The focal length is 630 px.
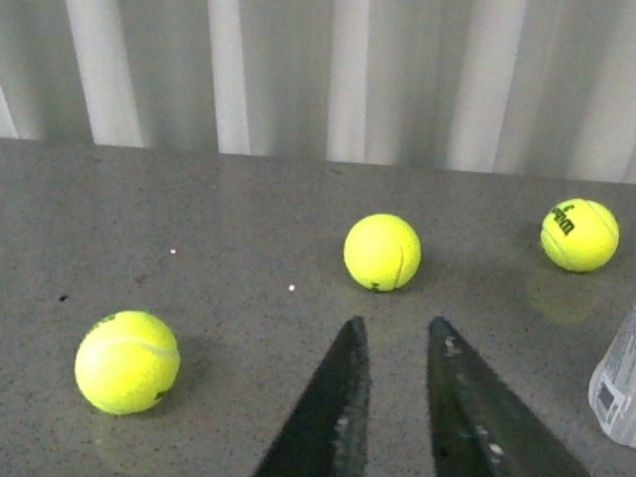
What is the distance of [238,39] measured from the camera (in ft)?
2.176

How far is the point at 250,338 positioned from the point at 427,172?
1.151ft

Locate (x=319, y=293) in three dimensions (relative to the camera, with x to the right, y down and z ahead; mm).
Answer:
(2, 47, 547)

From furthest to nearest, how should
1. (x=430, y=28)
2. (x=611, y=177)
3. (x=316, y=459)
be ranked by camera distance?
(x=611, y=177), (x=430, y=28), (x=316, y=459)

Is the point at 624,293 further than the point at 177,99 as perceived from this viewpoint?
No

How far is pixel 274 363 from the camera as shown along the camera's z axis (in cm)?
47.5

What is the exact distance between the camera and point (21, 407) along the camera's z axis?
429mm

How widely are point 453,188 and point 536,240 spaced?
0.408 feet

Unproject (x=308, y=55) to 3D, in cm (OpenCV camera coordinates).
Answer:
(-1.0, -20.6, 69.3)

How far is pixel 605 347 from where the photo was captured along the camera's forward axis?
50.5cm

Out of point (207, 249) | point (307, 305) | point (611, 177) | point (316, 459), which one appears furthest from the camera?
point (611, 177)

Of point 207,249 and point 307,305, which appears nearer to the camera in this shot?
point 307,305

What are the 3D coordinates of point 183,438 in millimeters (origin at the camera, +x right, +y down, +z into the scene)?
(-88, 130, 414)

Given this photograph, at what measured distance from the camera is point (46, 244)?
0.588 meters

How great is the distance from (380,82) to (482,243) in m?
0.210

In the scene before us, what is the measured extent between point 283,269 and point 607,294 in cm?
29.6

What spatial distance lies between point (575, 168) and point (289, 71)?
0.362 metres

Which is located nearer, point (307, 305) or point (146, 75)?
point (307, 305)

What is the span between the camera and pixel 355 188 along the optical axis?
2.335 ft

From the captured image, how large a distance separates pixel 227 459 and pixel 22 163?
48.5 centimetres

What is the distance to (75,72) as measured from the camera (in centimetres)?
73.3

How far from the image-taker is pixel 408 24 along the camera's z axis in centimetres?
66.3

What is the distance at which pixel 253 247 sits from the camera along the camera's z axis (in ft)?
1.969
